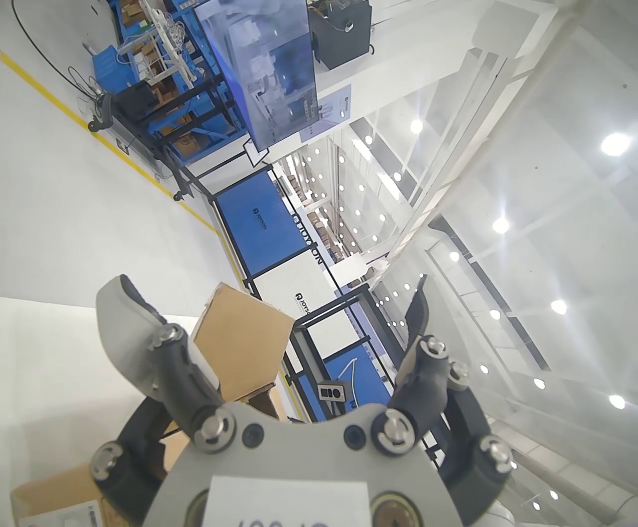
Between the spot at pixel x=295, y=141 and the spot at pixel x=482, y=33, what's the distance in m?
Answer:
Around 2.86 metres.
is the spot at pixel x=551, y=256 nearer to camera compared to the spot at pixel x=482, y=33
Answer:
No.
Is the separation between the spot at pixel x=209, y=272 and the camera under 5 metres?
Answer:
Yes.
